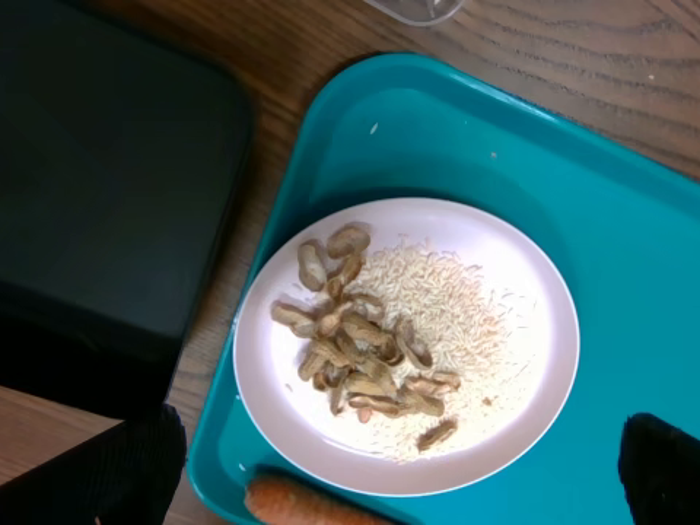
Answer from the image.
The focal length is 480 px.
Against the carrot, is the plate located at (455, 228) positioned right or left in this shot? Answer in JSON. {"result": "right"}
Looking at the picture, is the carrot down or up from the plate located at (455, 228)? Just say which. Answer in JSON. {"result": "down"}
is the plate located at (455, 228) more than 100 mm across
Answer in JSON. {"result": true}
